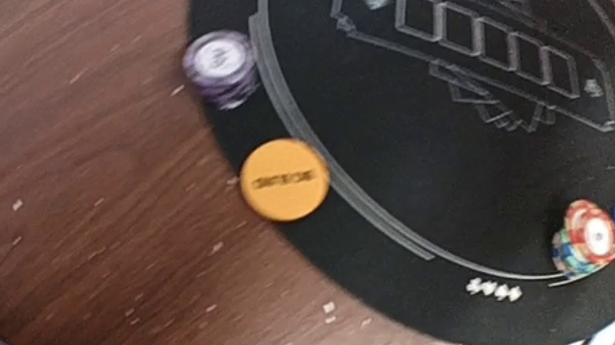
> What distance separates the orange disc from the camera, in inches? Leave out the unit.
10.3
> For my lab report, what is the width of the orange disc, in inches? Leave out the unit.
1.9
